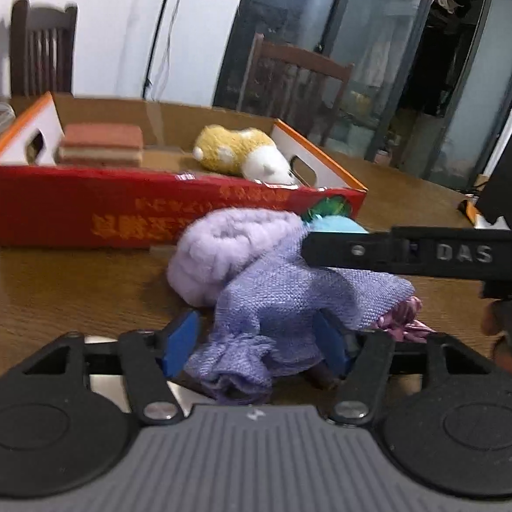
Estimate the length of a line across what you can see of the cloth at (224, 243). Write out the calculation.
True span: about 8.5 cm
Edges: (174, 289), (263, 209)
Apparent span = sqrt((263 - 174)^2 + (289 - 209)^2) = 120 px
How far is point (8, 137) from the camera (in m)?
0.200
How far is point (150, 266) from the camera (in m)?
0.236
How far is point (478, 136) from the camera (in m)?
2.152
